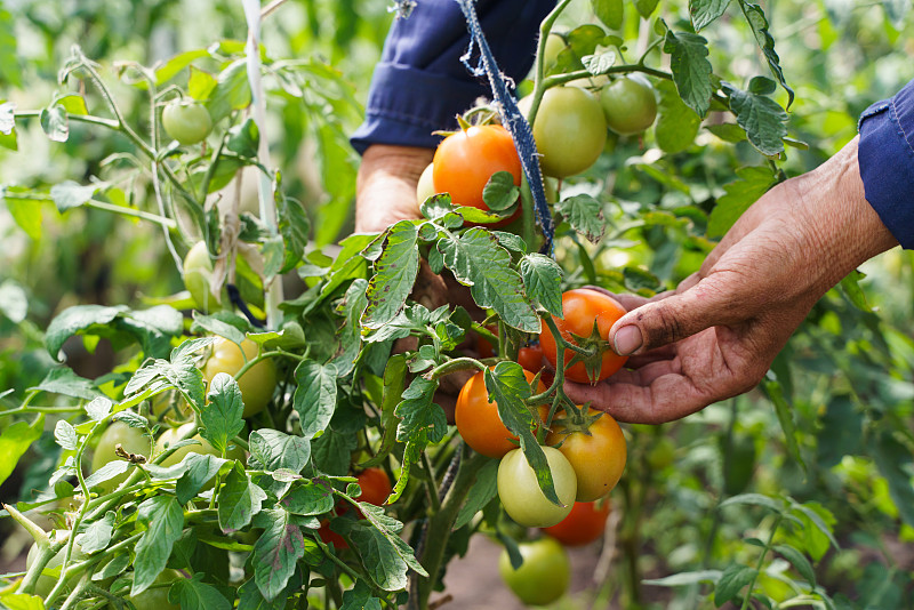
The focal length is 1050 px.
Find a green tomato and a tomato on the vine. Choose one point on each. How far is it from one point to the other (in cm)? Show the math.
Green tomato: pixel (568, 130), depth ≈ 67.5 cm
Tomato on the vine: pixel (583, 329), depth ≈ 66.5 cm
Gap across the image ≈ 12.8 cm
Depth gap = 67.5 - 66.5 = 1.0 cm
Total distance = √(gap across the image² + depth gap²) = √(12.8² + 1.0²) = 12.8 cm
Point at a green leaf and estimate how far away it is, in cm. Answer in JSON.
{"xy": [392, 275], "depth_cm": 59.8}
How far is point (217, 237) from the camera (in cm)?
76.4
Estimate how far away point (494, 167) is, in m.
0.660
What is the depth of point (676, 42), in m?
0.656
